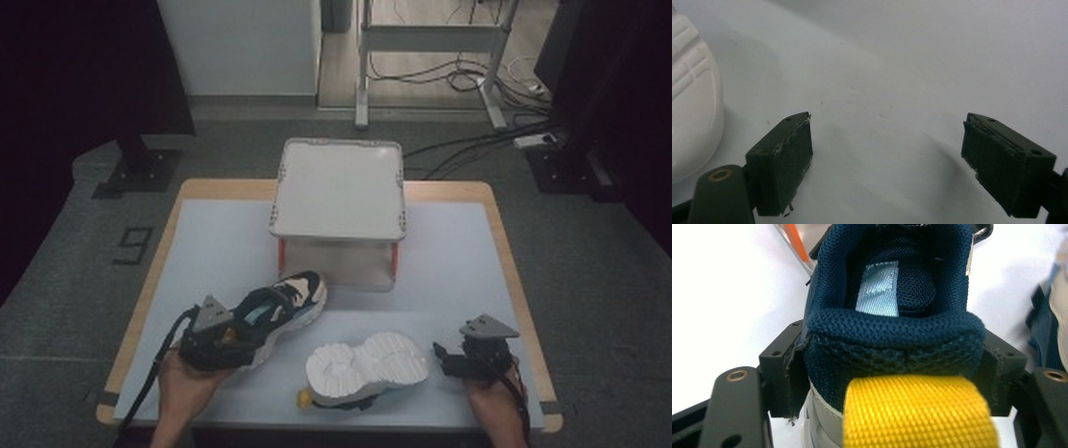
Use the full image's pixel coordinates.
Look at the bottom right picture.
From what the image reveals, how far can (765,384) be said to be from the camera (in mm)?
72

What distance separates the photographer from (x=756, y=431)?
0.050m

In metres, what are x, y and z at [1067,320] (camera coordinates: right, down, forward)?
(0.141, -0.011, 0.148)

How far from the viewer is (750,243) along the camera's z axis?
0.272 metres

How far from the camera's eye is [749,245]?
27.1cm

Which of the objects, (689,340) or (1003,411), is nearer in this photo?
(1003,411)

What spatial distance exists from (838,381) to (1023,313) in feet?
0.793

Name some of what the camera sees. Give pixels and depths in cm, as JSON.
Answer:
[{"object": "padded navy heel collar", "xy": [892, 331], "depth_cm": 6.0}]

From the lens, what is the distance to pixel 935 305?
80 millimetres

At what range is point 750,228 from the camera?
288mm

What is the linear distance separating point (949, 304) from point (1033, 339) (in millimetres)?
153

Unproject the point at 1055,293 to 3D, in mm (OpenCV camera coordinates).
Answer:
(154, -35, 171)

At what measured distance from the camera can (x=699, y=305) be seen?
0.219 metres

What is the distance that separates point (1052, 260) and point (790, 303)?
1.113 ft

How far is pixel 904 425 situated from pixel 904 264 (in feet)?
0.206

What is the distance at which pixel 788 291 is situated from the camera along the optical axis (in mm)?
232

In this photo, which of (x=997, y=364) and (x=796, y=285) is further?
(x=796, y=285)
